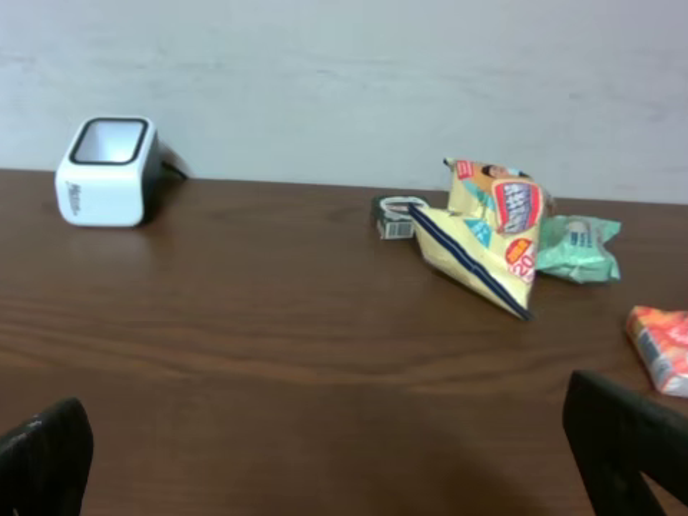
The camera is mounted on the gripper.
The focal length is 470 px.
[INFO] the teal packet at <581, 247> forward offset from the jaw tips along the gripper's axis: 321 mm
[INFO] side offset from the gripper to the orange box at <681, 351>: 255 mm right
[INFO] lateral correction for the yellow snack bag at <488, 228>: right
[INFO] left or right from the gripper to the teal packet at <581, 247>: right
[INFO] depth reading for the yellow snack bag at <488, 228>: 404 mm
[INFO] the orange box at <681, 351> depth value: 320 mm
